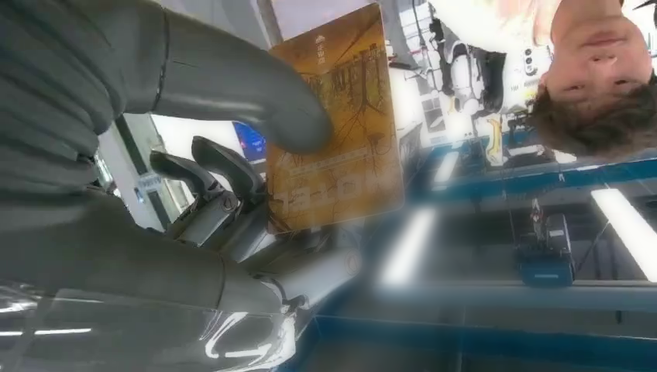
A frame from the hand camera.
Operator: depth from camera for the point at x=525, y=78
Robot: about 169 cm
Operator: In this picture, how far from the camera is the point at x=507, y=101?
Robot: about 176 cm
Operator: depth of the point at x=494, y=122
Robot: about 186 cm
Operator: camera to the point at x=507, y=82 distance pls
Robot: about 172 cm
